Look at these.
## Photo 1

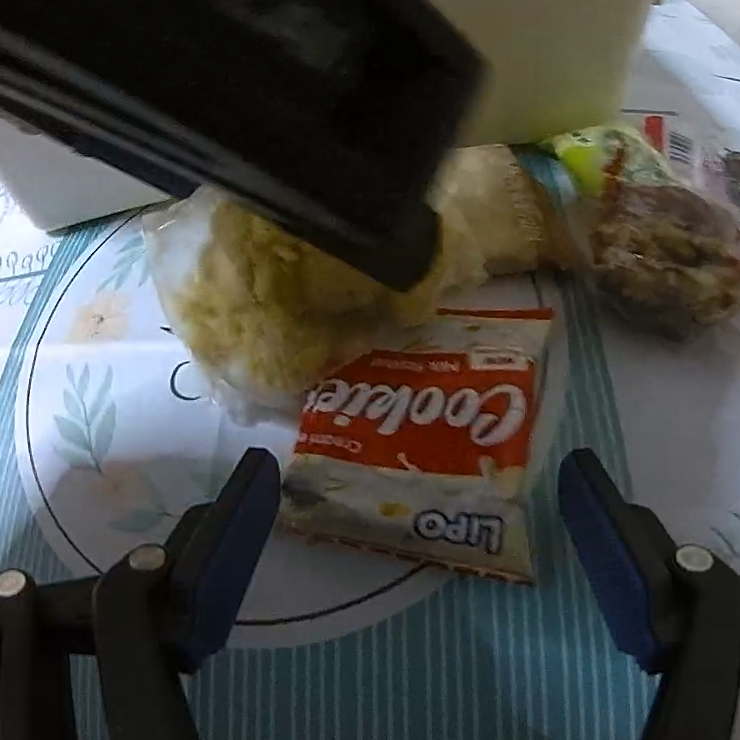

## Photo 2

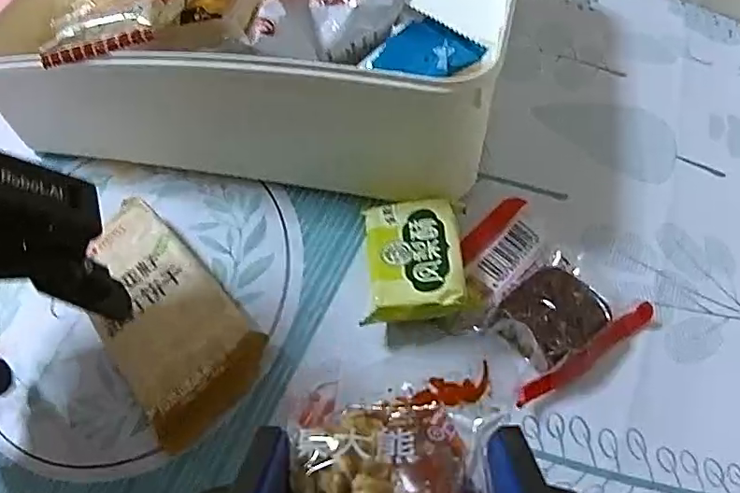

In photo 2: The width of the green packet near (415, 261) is 4.0 cm.
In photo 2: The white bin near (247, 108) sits 23.2 cm from the camera.
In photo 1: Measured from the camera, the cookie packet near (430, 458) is 11.8 cm away.
